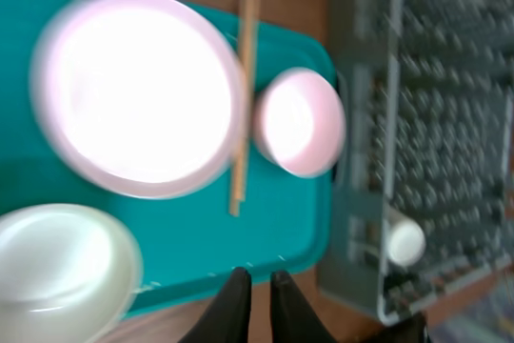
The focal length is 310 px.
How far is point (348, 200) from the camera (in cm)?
40.6
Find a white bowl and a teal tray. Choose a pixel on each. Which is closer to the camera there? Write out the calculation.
White bowl: at (137, 84), depth ≈ 29.0 cm
Teal tray: at (196, 242), depth ≈ 34.2 cm
Compare the depths: 29.0 < 34.2
Closer: white bowl
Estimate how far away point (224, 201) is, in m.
0.356
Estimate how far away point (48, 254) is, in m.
0.262
